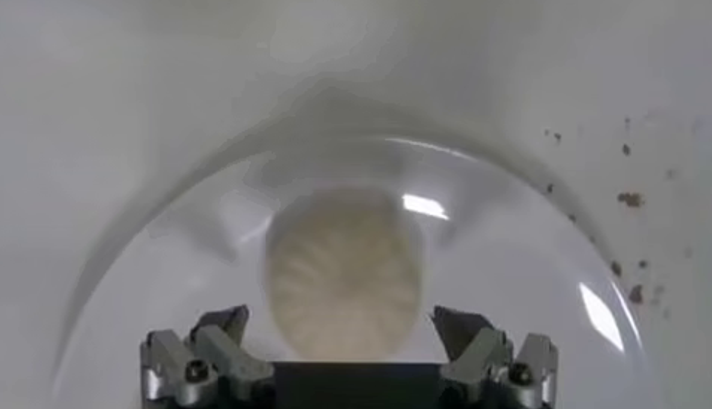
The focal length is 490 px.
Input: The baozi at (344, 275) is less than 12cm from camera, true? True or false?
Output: False
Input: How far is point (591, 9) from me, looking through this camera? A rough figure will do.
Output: About 30cm
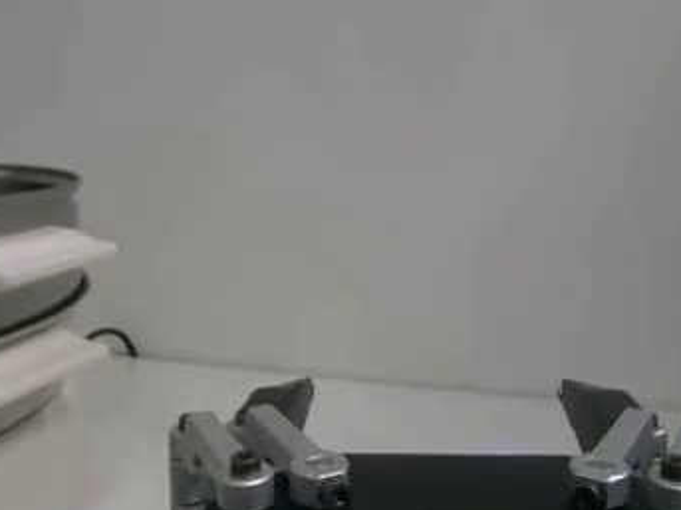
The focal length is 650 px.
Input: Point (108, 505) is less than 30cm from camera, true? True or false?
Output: False
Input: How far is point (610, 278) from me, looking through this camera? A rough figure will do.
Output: About 59cm
